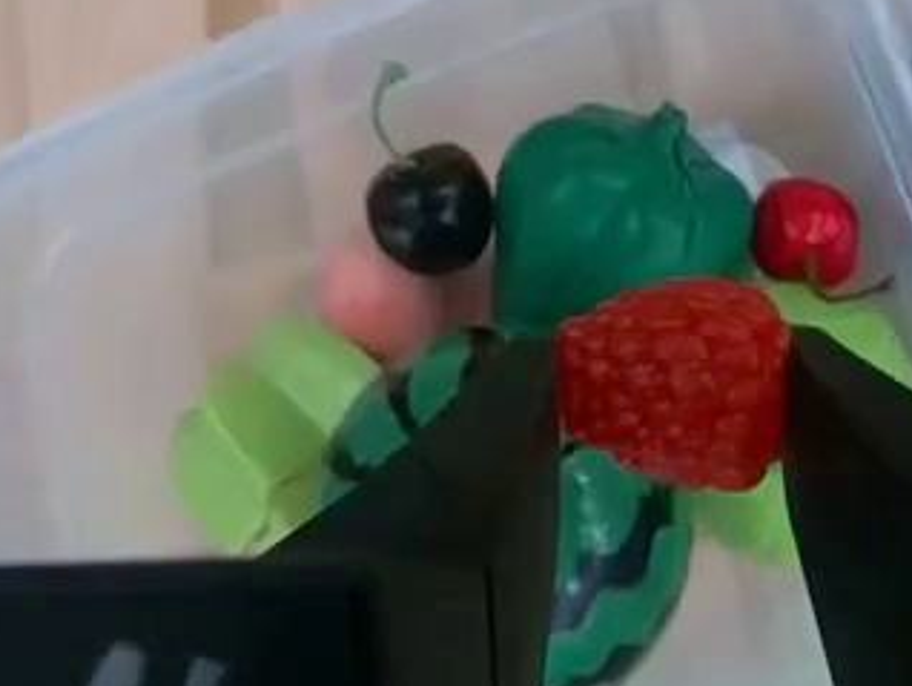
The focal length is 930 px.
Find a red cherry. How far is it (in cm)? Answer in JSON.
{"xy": [807, 231], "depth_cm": 15.4}
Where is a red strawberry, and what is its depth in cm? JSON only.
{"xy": [678, 377], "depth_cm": 9.7}
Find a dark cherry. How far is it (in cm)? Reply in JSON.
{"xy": [431, 210], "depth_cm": 16.4}
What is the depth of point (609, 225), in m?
0.156
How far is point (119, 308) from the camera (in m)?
0.239
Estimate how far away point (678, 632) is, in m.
0.196
